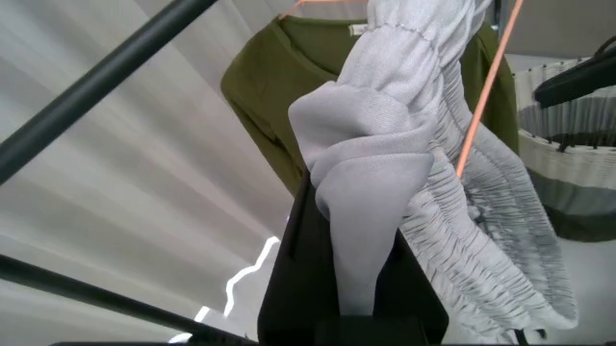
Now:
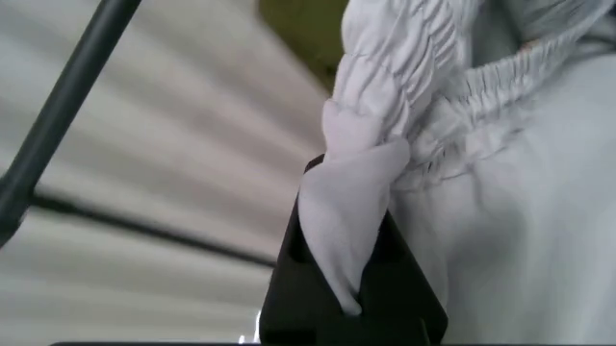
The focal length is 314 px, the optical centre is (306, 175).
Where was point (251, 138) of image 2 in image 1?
[176, 184]
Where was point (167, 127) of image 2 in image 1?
[86, 160]
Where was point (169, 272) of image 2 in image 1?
[40, 326]
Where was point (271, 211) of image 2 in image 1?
[182, 261]
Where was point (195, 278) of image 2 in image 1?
[74, 333]
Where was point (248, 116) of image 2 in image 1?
[178, 162]
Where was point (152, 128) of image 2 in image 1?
[67, 158]
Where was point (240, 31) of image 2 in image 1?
[187, 82]
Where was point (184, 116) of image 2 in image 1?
[108, 152]
